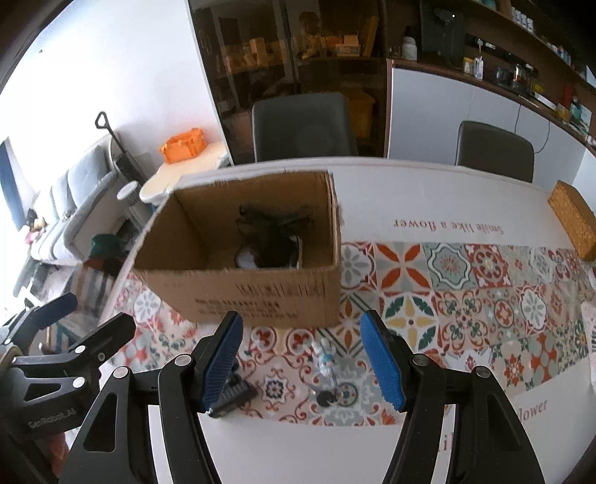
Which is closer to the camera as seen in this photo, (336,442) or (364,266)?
(336,442)

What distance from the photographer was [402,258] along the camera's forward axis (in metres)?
0.36

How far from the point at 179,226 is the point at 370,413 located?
1.216 feet

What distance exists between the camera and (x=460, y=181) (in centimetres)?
47.2

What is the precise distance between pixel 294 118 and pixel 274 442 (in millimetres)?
928

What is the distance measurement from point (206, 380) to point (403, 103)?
1.07 m

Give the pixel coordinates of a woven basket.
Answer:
(574, 223)

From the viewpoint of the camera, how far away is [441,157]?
89.1cm

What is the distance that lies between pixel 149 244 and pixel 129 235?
6.500 ft

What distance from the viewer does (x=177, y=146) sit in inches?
47.91

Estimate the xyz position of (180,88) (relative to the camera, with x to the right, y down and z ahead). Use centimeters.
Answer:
(-81.9, -113.6, 107.3)

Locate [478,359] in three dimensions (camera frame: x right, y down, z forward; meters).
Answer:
(0.254, 0.148, 0.232)

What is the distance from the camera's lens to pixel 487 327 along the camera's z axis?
0.26 m

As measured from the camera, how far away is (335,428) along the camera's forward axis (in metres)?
0.22

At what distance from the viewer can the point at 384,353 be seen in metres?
0.08

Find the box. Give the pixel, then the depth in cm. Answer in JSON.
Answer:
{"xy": [242, 293], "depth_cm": 22.3}

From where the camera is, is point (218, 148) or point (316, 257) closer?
point (316, 257)

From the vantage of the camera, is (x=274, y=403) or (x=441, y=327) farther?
(x=441, y=327)

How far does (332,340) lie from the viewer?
293 millimetres
